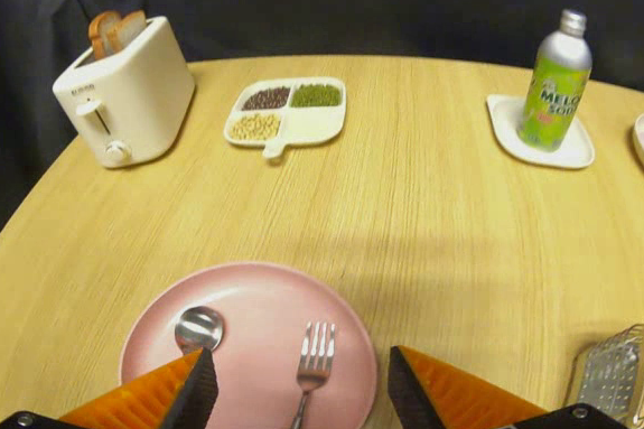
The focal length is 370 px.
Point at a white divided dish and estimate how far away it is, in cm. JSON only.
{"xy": [309, 123], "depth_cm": 47.2}
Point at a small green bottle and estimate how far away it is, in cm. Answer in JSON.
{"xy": [563, 56], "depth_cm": 27.4}
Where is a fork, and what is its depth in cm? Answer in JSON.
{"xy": [315, 364], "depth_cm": 26.6}
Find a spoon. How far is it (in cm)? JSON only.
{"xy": [199, 323], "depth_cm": 29.3}
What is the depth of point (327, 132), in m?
0.453
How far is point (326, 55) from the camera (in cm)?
70.0
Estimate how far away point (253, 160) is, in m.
0.452
